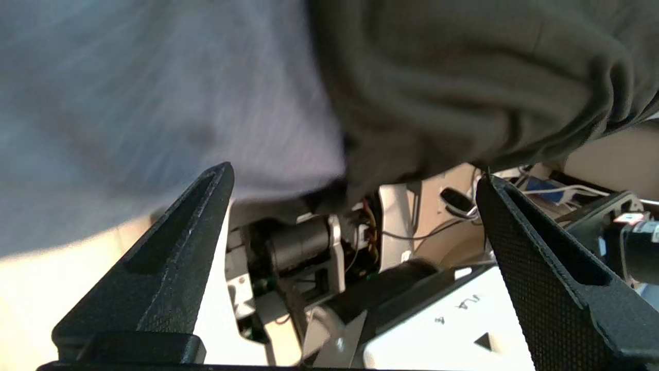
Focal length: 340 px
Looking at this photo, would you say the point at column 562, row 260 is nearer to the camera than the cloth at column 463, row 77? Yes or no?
yes
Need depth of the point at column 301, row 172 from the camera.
It's about 16 cm away.
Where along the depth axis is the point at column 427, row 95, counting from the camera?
16 cm, roughly.
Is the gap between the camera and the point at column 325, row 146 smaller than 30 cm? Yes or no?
yes
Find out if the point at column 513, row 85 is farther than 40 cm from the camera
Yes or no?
no
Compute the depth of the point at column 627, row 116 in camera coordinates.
Approximately 30 cm.
